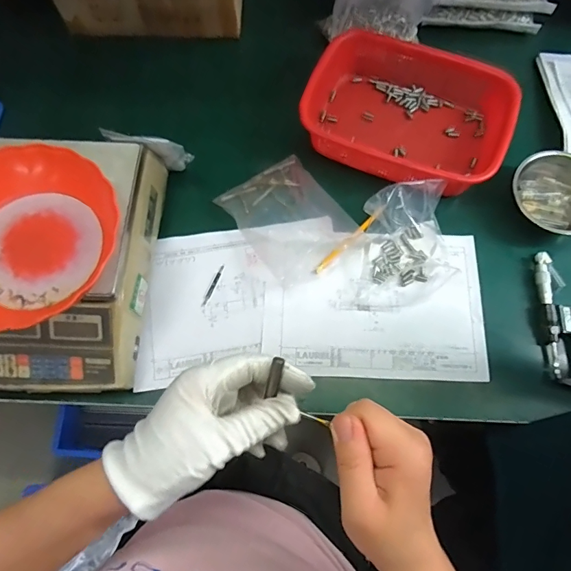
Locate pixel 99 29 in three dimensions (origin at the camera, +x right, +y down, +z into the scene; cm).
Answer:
(-30.8, -42.5, 71.5)

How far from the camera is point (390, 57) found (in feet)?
2.16

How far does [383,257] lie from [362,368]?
157 mm

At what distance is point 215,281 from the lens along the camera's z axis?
58.8 centimetres

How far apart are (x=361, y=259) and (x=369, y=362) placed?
141 mm

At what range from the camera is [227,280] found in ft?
1.93

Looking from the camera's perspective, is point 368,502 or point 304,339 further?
point 304,339

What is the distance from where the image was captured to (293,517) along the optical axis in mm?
392

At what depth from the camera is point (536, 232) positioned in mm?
585

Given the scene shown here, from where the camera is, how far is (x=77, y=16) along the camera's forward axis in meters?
0.68

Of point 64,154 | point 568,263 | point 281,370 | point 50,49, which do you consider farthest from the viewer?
point 50,49

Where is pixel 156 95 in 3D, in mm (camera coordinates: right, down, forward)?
(-239, -354, 797)

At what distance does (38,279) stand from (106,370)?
12.7 centimetres

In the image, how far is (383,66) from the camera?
667mm

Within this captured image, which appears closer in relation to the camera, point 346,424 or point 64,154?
point 346,424

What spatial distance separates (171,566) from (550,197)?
2.068 ft

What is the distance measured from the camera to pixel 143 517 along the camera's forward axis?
0.23m

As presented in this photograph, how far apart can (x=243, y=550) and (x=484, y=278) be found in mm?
466

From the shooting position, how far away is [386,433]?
0.24 metres

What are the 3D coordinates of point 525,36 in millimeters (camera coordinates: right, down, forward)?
(393, -406, 693)

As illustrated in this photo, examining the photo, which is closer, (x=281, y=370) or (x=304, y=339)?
(x=281, y=370)

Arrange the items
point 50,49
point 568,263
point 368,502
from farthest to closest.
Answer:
1. point 50,49
2. point 568,263
3. point 368,502

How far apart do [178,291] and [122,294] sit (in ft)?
0.33
